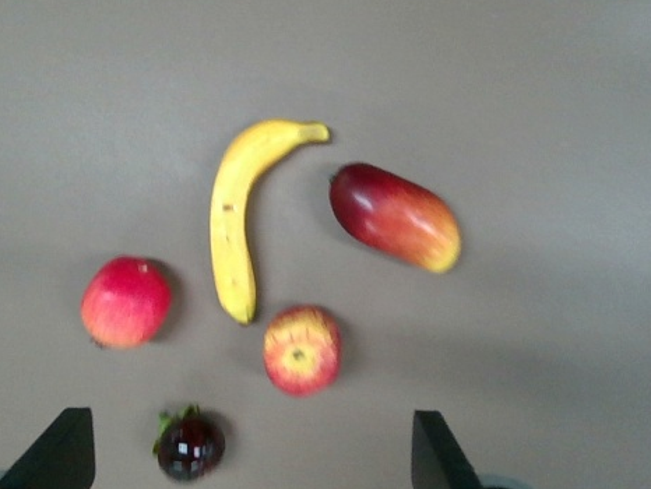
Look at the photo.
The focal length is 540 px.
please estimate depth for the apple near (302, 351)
About 17.5 inches.
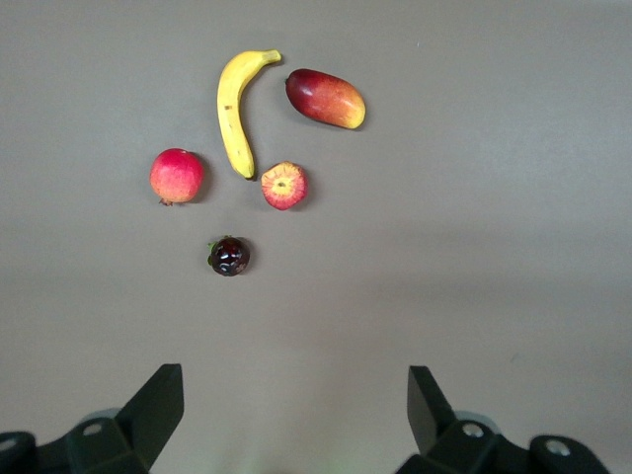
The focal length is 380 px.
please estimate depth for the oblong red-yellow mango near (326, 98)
About 21.0 inches.
